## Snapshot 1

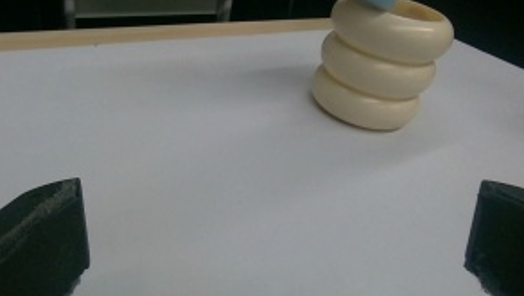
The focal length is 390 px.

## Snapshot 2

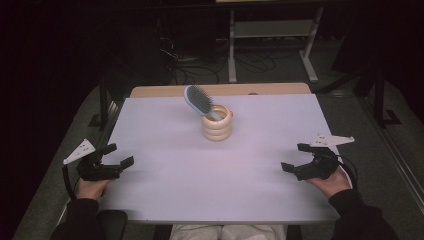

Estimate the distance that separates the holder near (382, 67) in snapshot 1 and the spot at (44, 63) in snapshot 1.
That's roughly 29 cm.

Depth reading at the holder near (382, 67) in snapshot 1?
Estimated at 33 cm.

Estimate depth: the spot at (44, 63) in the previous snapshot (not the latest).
Estimated at 34 cm.

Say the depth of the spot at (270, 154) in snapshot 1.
It's about 30 cm away.

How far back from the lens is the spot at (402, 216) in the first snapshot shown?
About 27 cm.

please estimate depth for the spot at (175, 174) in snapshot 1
Approximately 26 cm.

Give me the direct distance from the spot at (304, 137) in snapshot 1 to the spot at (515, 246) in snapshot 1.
Estimated: 25 cm.

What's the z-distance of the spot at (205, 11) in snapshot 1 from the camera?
Roughly 190 cm.

